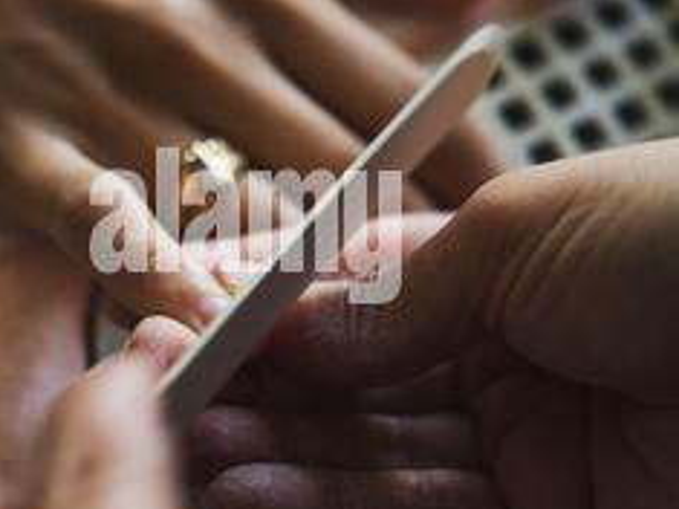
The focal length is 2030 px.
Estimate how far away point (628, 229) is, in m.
0.47
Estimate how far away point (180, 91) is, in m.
0.58
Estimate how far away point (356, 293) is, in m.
0.51
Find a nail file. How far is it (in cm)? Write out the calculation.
Pixel: (304, 238)
Endpoints: (169, 417), (501, 30)
Apparent size = sqrt((501 - 169)^2 + (417 - 30)^2) = 510 px
Physical size: about 11.5 cm
Distance = focal length * physical size / apparent size = 2030 * 11.5 / 510 = 45.8 cm
